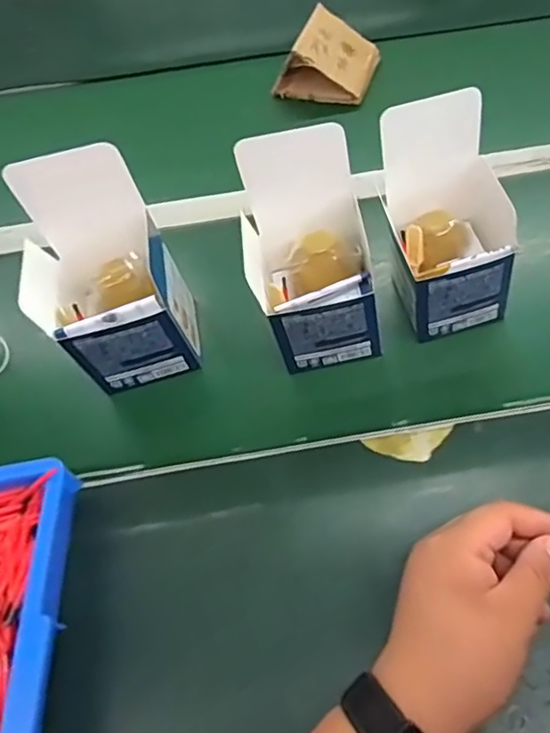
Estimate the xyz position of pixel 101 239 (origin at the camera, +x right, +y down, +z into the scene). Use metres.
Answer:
(-0.135, -0.104, 0.479)

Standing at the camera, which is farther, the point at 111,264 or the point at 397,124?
the point at 111,264

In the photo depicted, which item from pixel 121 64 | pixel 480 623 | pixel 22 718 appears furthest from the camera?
pixel 121 64

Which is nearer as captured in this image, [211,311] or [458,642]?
[458,642]

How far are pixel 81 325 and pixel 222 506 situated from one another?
171 mm

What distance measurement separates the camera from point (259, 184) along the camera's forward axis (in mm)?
423

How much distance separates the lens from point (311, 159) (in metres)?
0.412

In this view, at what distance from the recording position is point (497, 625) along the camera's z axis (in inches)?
12.70

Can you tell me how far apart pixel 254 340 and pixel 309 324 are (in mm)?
92

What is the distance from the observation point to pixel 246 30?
0.961 meters

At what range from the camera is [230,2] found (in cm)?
93.1

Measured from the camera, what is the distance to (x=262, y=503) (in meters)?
0.472

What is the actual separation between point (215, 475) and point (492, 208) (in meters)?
0.297

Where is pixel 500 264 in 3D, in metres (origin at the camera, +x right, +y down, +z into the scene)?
(0.172, -0.078, 0.419)

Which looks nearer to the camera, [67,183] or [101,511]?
[67,183]

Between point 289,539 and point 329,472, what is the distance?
2.14 inches

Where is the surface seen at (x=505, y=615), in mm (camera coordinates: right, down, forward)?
(125, 130, 325)

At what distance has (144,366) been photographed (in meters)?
0.506

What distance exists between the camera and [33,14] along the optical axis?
0.870 m

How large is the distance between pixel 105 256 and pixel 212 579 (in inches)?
10.08

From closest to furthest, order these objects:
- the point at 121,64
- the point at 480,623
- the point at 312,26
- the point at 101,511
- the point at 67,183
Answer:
the point at 480,623, the point at 67,183, the point at 101,511, the point at 312,26, the point at 121,64

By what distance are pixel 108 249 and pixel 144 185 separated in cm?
41.3

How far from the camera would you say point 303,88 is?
664mm
